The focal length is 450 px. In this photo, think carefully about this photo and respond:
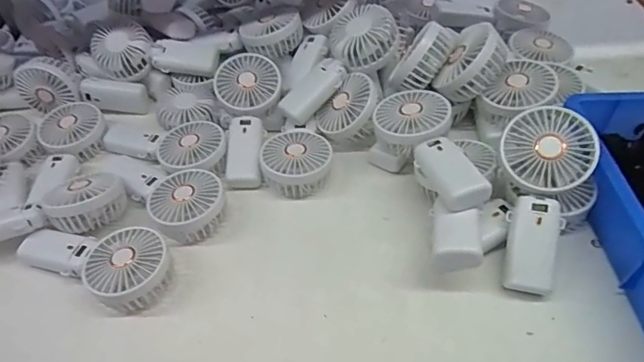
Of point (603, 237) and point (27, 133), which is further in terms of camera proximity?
point (27, 133)

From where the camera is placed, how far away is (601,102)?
543 millimetres

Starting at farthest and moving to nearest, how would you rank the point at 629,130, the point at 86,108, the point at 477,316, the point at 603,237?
1. the point at 86,108
2. the point at 629,130
3. the point at 603,237
4. the point at 477,316

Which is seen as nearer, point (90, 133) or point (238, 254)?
point (238, 254)

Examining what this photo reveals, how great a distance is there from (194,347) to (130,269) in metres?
0.10

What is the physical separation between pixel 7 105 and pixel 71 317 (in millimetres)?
438

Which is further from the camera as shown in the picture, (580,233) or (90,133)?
(90,133)

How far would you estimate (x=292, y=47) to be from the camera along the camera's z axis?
0.65 meters

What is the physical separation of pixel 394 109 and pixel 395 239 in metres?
0.16

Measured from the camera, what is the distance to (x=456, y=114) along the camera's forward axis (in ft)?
2.03

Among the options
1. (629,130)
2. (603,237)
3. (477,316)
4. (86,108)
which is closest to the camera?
(477,316)

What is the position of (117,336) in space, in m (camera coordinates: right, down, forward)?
(-0.208, 0.158, 0.428)

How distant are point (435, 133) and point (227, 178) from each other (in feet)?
0.82

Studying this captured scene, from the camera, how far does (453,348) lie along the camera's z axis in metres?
0.42

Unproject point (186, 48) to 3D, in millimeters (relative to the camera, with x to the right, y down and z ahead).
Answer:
(-207, -200, 682)

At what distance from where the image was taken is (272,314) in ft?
1.47

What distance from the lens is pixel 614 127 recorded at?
55.6 cm

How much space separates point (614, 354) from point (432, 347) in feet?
0.52

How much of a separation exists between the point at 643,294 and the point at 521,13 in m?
0.51

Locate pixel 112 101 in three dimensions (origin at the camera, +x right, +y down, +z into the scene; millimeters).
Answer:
(-322, -121, 672)

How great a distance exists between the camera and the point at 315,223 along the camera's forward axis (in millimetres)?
526

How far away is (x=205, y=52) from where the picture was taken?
0.68 metres

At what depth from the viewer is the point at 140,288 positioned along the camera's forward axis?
0.42 meters
